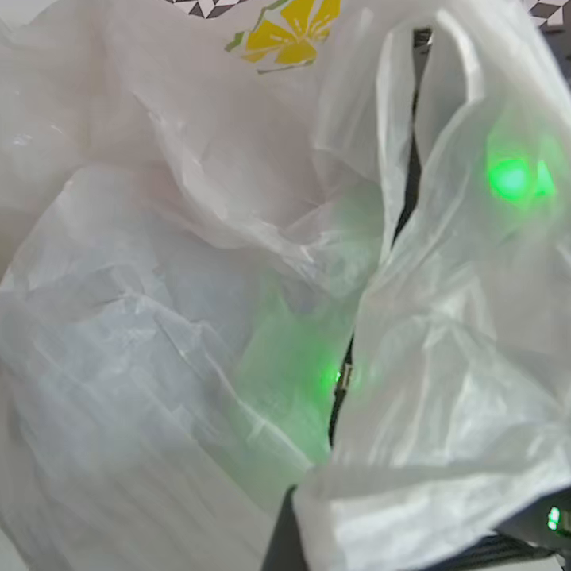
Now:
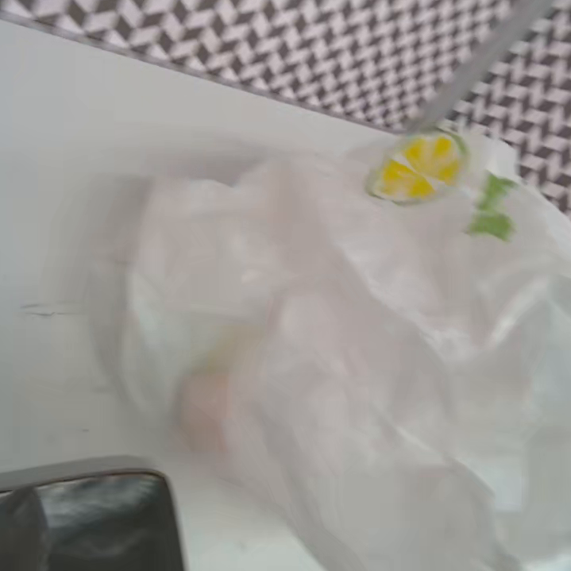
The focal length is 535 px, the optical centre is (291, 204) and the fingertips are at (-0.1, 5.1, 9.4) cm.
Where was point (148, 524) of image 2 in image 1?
out of view
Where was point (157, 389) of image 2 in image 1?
out of view
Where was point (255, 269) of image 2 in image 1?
[29, 134]
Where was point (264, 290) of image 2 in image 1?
[42, 167]
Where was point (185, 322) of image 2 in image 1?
out of view
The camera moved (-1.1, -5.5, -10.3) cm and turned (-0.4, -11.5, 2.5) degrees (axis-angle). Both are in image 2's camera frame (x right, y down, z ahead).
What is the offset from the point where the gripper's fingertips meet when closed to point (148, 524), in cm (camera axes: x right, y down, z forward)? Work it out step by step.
In image 1: out of view, so can't triangulate
Estimated depth ≈ 29.3 cm
Right of the camera ≈ -8.0 cm
Down from the camera ≈ 16.4 cm
Offset = (right, down, depth) − fingertips = (-8.0, 16.4, 29.3) − (-0.1, 5.1, 9.4) = (-7.9, 11.3, 19.9) cm
Is that point where the fingertips would close? no
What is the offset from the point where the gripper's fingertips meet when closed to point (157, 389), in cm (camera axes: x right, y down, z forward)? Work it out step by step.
In image 1: out of view, so can't triangulate
Estimated depth ≈ 32.0 cm
Right of the camera ≈ -8.1 cm
Down from the camera ≈ 10.4 cm
Offset = (right, down, depth) − fingertips = (-8.1, 10.4, 32.0) − (-0.1, 5.1, 9.4) = (-8.0, 5.3, 22.6) cm
Is that point where the fingertips would close? no
